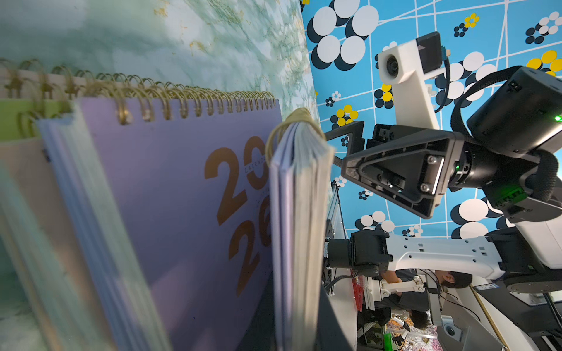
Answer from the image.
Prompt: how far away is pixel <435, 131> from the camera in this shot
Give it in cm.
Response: The camera is 15.0 cm from pixel <435, 131>.

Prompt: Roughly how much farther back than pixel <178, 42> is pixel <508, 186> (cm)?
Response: It's 4.0 cm deeper.

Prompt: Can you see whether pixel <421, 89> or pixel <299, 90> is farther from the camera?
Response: Pixel <299, 90>.

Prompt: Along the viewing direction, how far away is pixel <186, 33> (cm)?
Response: Somewhere near 17.8 cm.

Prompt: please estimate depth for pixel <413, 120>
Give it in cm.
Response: About 20.4 cm from the camera.

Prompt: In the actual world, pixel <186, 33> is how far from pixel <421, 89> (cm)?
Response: Around 22.1 cm, point to point.

